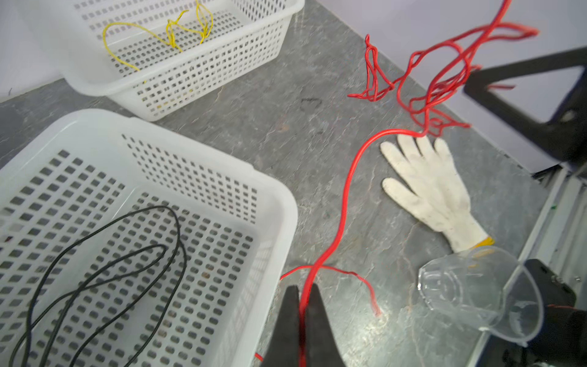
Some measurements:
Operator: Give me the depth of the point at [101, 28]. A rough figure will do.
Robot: 36 cm
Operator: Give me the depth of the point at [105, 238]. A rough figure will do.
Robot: 26 cm
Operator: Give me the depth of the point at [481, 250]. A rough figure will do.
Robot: 23 cm
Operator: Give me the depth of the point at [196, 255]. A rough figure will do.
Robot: 27 cm
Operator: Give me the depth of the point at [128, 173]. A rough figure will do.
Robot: 27 cm
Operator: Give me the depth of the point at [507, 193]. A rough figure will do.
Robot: 37 cm
